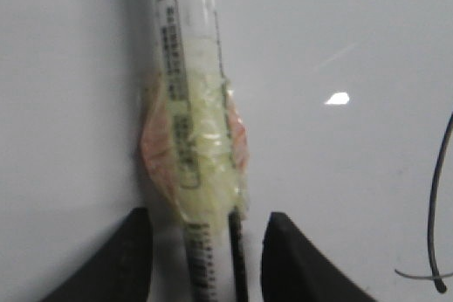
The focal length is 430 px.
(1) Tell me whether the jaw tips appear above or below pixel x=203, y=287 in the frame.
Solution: The jaw tips appear above pixel x=203, y=287 in the frame.
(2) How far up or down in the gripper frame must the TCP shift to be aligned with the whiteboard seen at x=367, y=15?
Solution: You'd move 5.5 centimetres up.
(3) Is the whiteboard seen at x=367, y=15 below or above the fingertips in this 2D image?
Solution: The whiteboard seen at x=367, y=15 appears above the fingertips in the 2D image.
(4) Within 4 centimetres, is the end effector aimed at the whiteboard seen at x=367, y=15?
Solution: No
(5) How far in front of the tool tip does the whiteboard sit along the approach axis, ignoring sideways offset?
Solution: Looks like 4.5 centimetres.
